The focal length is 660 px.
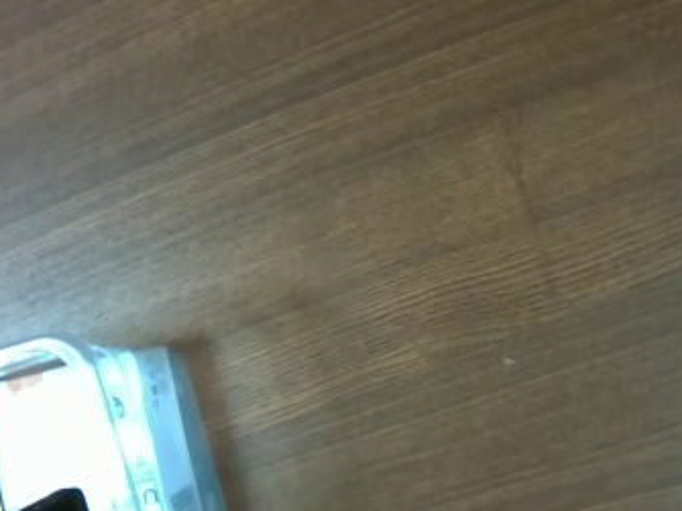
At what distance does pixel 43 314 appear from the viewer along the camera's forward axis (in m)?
0.380

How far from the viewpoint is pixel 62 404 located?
0.329 m

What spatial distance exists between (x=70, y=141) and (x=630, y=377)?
321 millimetres

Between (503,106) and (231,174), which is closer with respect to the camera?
(503,106)

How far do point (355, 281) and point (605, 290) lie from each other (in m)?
0.126

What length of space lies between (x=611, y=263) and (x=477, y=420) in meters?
0.103

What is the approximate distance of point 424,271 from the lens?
0.333m

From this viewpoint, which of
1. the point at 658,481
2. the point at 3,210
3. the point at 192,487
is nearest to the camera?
the point at 658,481

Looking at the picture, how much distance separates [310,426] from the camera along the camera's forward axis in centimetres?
34.2

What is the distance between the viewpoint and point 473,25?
0.335m

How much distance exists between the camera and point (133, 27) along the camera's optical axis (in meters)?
0.379

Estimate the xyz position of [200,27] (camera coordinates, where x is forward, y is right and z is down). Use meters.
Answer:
(0.369, -0.073, -0.121)

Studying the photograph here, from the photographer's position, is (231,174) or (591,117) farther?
(231,174)

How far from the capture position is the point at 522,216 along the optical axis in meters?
0.324

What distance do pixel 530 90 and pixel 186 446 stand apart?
0.812 ft

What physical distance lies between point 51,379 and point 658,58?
0.333 metres

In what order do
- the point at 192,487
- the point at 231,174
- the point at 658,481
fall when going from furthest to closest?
1. the point at 231,174
2. the point at 192,487
3. the point at 658,481

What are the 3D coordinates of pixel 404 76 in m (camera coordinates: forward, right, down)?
(0.342, 0.034, -0.092)

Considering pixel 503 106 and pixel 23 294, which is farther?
pixel 23 294

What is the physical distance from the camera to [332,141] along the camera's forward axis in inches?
13.72

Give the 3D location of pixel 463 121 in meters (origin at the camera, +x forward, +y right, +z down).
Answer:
(0.333, 0.063, -0.068)

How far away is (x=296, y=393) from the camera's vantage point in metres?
0.345

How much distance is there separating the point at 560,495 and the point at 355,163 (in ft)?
0.645
